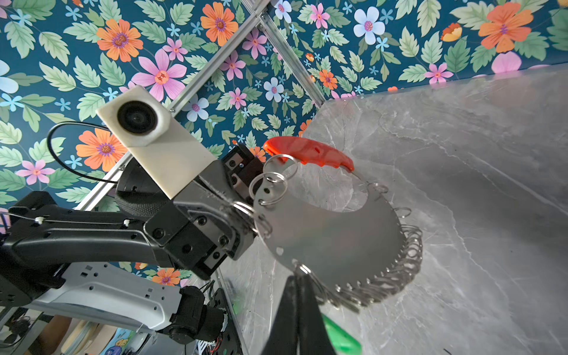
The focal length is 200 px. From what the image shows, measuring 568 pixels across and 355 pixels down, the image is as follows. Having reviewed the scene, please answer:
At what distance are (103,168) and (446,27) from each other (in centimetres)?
92.9

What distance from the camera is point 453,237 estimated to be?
0.980 ft

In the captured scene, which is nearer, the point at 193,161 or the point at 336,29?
the point at 193,161

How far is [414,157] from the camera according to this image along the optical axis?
0.417 meters

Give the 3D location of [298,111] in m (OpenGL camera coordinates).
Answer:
(0.002, 0.247, -0.876)

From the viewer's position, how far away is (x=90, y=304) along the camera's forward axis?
0.314 metres

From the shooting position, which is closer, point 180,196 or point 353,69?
point 180,196

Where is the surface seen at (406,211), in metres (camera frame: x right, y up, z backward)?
(0.199, -0.070, -0.367)

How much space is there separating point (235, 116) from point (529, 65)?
76.8cm

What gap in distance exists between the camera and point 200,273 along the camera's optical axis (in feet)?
0.548

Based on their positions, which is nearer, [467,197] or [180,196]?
[180,196]

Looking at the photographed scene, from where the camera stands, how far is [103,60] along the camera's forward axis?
1.762 feet

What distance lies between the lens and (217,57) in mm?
652

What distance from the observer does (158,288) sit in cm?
39.6

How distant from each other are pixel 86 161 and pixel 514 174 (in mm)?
947

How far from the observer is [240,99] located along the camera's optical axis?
742 millimetres

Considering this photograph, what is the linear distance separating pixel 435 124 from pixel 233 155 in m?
0.438
